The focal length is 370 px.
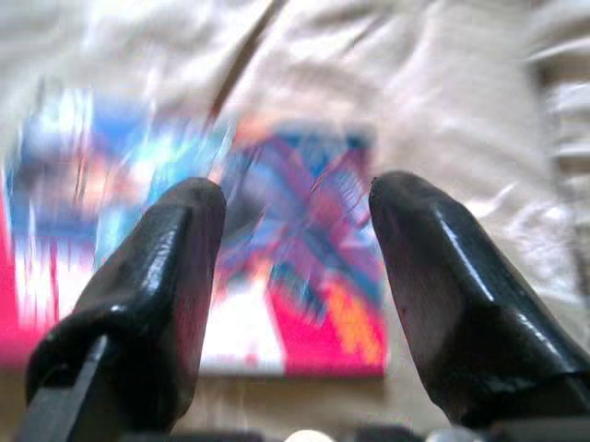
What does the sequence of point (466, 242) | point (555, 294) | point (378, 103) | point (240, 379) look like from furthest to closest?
point (378, 103) > point (555, 294) > point (240, 379) > point (466, 242)

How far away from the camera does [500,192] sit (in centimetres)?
23.2

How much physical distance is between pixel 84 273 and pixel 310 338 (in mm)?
111

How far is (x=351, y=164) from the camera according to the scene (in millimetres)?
221

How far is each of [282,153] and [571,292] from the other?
18.2 cm

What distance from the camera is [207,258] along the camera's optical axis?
82 mm

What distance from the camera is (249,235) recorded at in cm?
19.3

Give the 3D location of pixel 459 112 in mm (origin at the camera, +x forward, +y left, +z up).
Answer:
(259, -119, 73)

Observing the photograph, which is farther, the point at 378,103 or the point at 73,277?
the point at 378,103

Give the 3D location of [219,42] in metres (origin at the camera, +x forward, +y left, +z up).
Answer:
(0.250, 0.048, 0.117)

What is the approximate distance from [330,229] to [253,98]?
0.10m

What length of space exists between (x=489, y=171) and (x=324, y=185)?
113 millimetres

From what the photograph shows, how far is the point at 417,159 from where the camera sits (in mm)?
235

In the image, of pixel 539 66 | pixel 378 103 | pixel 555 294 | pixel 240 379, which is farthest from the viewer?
pixel 539 66

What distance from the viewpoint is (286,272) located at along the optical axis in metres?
0.19

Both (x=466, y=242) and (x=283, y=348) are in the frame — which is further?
(x=283, y=348)

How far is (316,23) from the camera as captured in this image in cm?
27.5

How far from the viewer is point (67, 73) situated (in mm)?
219

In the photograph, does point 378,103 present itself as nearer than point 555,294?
No

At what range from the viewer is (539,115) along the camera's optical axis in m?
0.27

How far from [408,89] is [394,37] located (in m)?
0.05

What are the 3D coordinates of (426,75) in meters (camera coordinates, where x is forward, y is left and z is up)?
(0.272, -0.100, 0.104)

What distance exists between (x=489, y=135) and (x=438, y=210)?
219 mm
